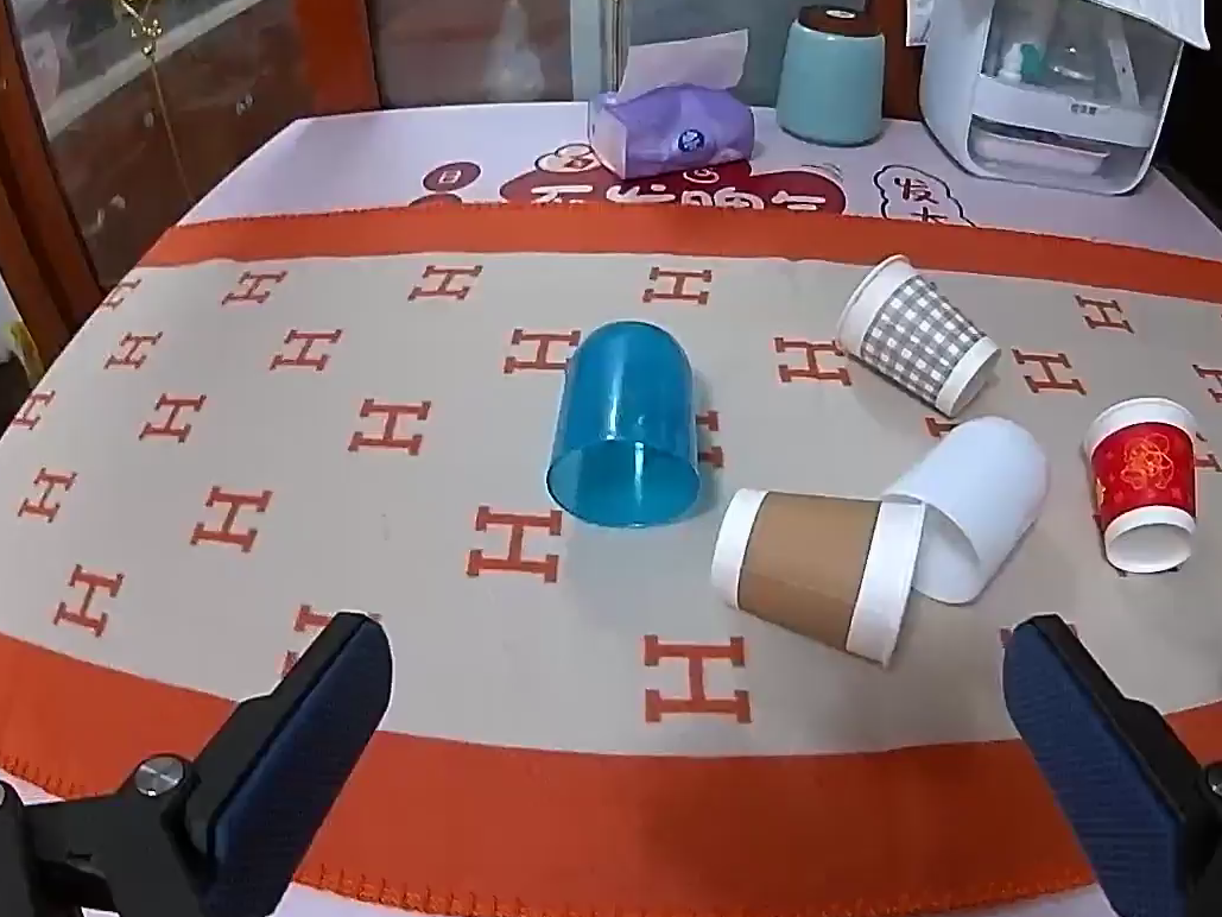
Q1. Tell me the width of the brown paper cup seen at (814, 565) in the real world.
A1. Approx. 0.059 m

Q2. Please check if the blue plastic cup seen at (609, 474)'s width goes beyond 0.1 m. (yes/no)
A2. No

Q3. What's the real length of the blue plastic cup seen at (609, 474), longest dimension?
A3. Approx. 0.110 m

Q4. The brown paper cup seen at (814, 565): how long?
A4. Approx. 0.083 m

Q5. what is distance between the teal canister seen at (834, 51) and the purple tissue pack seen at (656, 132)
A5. Approx. 0.205 m

